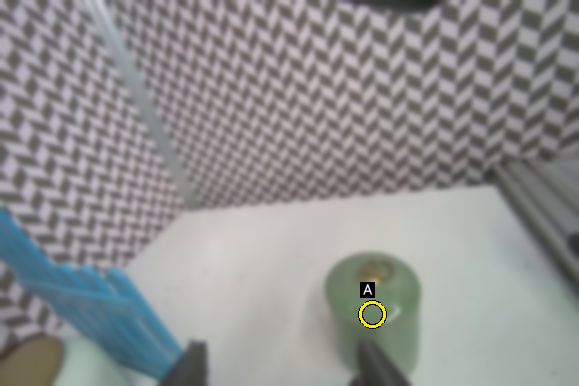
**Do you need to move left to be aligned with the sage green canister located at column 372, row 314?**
No.

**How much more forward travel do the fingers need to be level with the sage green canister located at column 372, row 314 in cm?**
7.9 cm.

